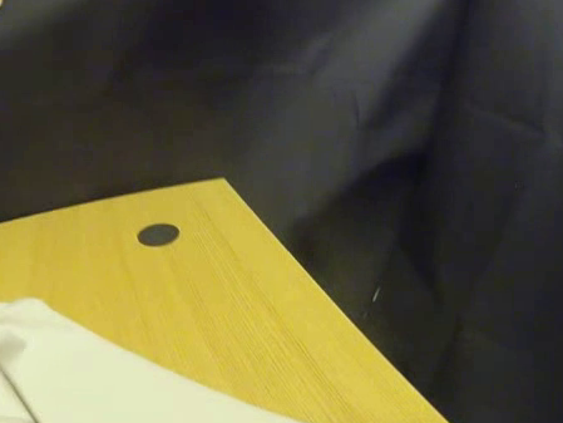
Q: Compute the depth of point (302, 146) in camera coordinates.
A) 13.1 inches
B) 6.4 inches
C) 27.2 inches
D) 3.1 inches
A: C)
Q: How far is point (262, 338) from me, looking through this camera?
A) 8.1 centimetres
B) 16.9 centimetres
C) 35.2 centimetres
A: C)
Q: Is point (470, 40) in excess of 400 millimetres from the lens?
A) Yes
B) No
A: A)
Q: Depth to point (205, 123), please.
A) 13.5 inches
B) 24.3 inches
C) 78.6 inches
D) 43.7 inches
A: B)
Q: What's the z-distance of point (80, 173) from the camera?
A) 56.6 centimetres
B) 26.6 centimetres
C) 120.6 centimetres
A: A)
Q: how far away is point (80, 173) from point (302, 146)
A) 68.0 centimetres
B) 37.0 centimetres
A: B)
